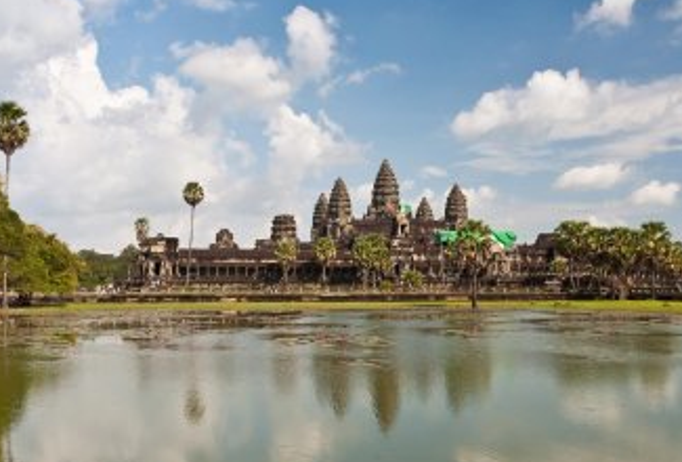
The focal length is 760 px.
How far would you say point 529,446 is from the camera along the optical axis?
14.2m

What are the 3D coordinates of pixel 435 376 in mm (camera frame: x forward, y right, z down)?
(23525, 2980, 4552)

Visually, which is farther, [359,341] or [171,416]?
[359,341]

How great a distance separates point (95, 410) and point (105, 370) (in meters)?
7.40

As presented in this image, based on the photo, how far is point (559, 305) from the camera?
7642 cm

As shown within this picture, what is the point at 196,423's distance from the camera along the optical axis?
1668 cm

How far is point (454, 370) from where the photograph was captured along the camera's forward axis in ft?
81.9

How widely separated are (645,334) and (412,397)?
23.9 m

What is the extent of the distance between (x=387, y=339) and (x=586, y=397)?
19.0m

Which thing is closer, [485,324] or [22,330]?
[22,330]

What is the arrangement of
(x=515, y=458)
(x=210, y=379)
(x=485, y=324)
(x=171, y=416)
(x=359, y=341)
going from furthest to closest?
(x=485, y=324), (x=359, y=341), (x=210, y=379), (x=171, y=416), (x=515, y=458)

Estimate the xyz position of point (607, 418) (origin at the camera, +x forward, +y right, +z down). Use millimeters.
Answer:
(16521, 5956, 4194)

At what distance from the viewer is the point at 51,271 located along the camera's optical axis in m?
78.2

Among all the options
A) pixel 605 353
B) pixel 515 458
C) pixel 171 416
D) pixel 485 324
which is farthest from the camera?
pixel 485 324

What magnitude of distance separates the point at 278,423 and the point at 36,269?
54.1 metres

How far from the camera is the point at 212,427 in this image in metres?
16.2

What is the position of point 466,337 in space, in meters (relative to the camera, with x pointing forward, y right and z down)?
(38.96, 6.57, 5.50)

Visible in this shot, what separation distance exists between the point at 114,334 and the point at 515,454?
3100 cm

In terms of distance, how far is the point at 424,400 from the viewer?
63.9 feet

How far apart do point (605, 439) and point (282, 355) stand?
54.9 ft

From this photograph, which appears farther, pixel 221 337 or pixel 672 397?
pixel 221 337

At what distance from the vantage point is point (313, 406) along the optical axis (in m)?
18.5

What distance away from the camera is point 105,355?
97.9 feet
